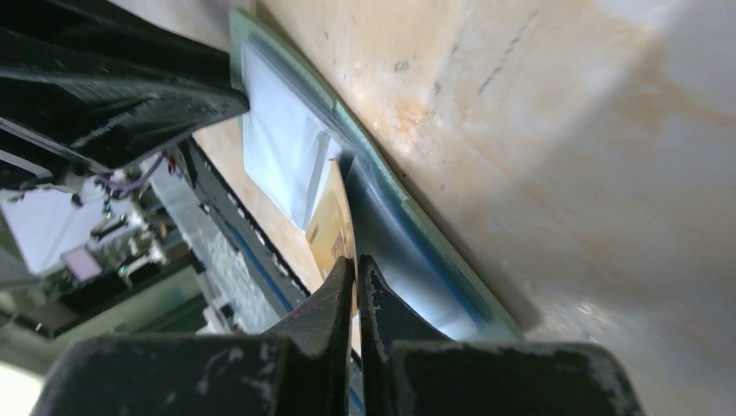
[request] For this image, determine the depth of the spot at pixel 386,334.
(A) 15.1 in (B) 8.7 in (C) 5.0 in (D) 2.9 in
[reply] D
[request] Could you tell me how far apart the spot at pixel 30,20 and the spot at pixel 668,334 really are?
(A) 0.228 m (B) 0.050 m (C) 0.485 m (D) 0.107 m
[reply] A
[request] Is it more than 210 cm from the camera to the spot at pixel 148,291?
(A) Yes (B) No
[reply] A
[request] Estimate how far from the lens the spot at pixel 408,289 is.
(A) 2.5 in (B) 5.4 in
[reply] B
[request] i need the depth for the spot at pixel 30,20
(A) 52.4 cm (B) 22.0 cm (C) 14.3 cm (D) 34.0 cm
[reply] C
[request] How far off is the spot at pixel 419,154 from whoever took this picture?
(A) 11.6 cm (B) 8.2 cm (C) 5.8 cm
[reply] A
